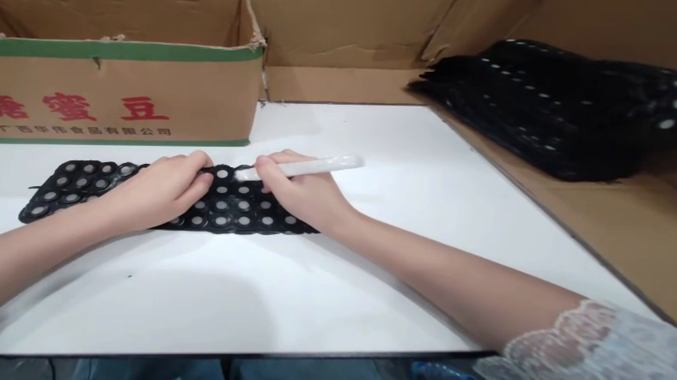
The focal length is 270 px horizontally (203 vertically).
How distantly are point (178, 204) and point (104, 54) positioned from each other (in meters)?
0.186

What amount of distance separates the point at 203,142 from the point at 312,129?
0.559 ft

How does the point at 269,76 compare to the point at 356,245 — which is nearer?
the point at 356,245

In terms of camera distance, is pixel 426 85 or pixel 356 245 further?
pixel 426 85

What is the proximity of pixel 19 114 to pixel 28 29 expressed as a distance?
12.19 inches

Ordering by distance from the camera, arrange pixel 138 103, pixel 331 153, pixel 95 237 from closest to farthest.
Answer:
pixel 95 237 → pixel 138 103 → pixel 331 153

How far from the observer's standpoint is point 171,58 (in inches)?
7.32

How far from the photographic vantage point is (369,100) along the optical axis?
49.3 cm

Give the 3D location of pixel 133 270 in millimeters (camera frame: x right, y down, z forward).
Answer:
(-163, 92, 194)

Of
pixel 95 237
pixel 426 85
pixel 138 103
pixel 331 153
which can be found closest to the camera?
pixel 95 237

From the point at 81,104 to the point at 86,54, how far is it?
2.93 inches

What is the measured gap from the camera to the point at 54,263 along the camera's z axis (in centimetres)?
15.4

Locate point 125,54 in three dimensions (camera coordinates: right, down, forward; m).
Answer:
(-0.173, -0.153, 0.169)

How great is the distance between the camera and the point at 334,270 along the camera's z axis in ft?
0.842

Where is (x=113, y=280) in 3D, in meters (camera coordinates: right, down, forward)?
(-0.173, 0.101, 0.184)

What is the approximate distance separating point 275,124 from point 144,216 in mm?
274

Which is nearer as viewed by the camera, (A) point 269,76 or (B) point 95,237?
(B) point 95,237

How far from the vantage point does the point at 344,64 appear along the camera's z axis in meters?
0.559

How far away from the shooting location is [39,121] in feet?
0.665

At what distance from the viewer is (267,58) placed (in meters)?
0.493

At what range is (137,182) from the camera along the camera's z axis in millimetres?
193

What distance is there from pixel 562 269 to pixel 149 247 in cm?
37.4

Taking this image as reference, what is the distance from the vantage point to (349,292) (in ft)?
0.811
